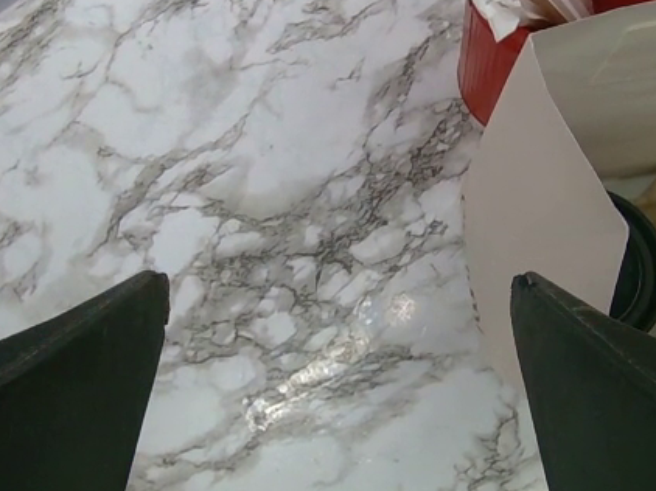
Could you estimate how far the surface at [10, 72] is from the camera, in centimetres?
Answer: 49.9 cm.
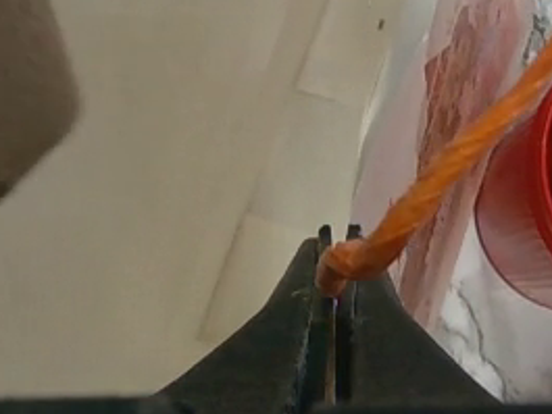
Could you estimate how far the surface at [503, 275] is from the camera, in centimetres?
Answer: 40.5 cm.
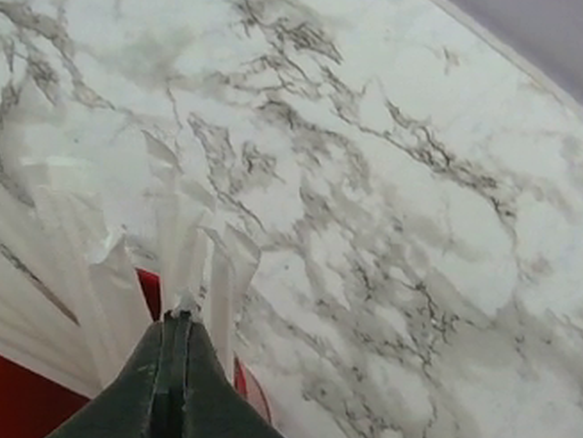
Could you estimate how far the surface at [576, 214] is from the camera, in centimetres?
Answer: 41.2 cm.
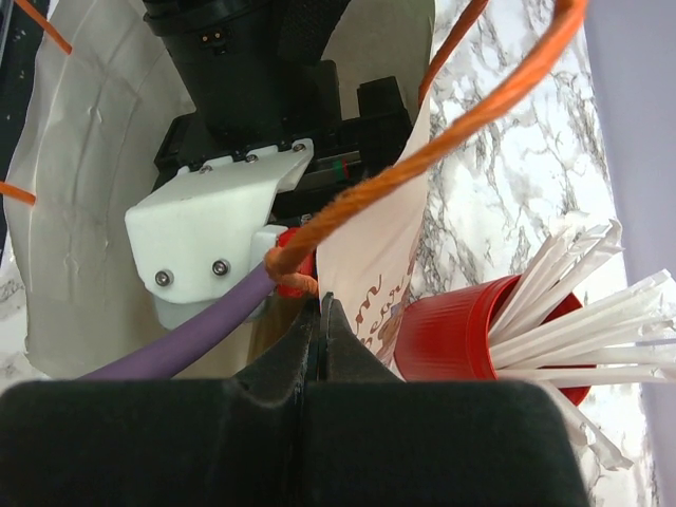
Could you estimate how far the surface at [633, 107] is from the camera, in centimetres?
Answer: 57.9 cm.
